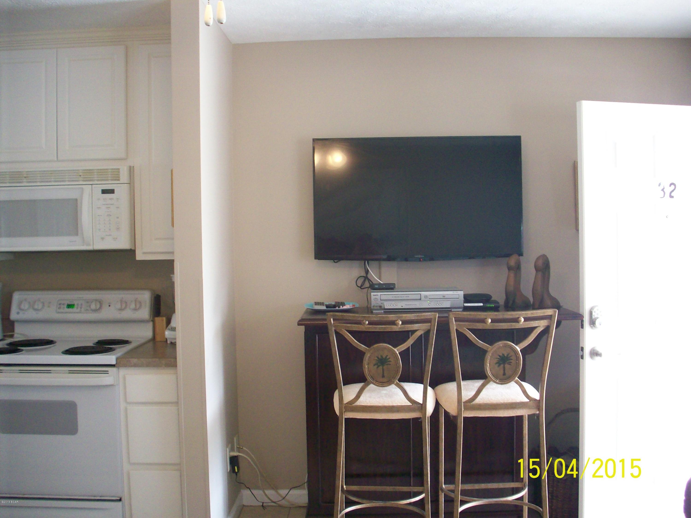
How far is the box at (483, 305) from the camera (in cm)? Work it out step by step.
Opposite edges: (463, 305), (500, 305)
Physical span ≈ 18.0 cm
Span in pixels = 500 - 463 = 37 px
Focal length ≈ 740 px
Depth = focal length · physical span / span in pixels = 740 · 18.0 / 37 = 360.0 cm
